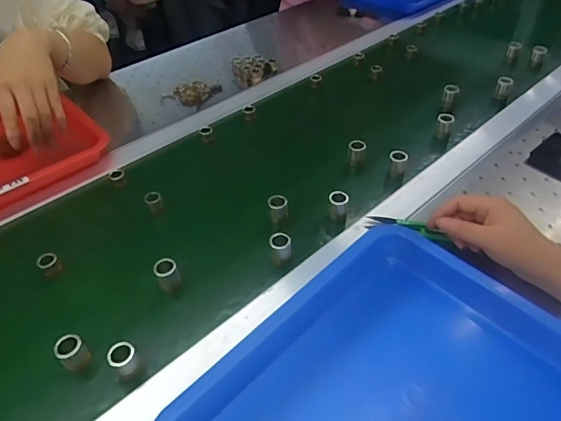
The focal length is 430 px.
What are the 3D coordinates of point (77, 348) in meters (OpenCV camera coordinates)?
(-0.181, 0.123, 0.383)

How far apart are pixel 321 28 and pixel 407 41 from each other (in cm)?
32.4

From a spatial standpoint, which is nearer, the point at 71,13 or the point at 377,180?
the point at 377,180

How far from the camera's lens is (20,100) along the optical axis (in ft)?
1.741

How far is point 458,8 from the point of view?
100.1cm

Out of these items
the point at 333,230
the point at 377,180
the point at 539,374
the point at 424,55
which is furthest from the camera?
the point at 424,55

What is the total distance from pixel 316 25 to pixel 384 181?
665 mm

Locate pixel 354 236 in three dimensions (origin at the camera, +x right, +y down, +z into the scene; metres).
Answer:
(0.087, 0.030, 0.506)

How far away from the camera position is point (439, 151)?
636mm

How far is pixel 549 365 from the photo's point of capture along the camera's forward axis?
14.86 inches

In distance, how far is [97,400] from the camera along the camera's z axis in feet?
1.254

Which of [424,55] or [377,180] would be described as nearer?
[377,180]

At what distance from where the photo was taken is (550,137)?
0.609 metres

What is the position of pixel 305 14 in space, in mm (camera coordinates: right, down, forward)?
(63, -497, 1090)

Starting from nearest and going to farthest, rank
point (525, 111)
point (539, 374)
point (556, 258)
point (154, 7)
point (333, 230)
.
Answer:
point (539, 374) < point (556, 258) < point (333, 230) < point (525, 111) < point (154, 7)

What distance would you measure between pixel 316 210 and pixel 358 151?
0.115m

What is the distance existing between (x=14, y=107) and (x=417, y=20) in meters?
0.784

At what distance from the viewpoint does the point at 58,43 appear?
0.610m

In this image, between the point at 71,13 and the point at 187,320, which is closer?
the point at 187,320

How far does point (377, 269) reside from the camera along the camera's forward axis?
44.3 centimetres

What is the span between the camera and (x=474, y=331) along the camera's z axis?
1.344 feet

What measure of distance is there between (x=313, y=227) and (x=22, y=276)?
1.103ft

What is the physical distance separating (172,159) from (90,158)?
0.111m
